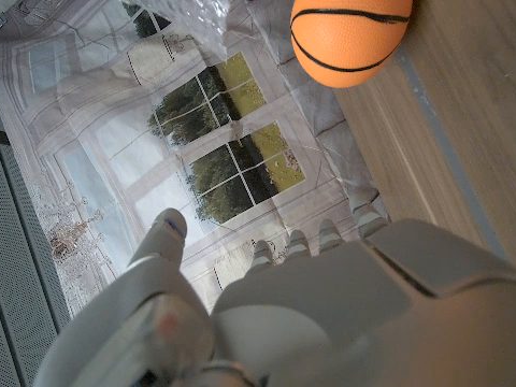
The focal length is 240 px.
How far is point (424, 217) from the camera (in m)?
0.381
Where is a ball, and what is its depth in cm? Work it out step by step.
Location: (350, 40)
Edges: (292, 44), (400, 44)
Span in the image = 400 - 292 = 108 px
Actual span ≈ 10.2 cm
Distance from the camera = focal length × actual span / span in the image = 240 × 10.2 / 108 = 22.7 cm
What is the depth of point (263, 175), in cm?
52.3
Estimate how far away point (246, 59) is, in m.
0.584
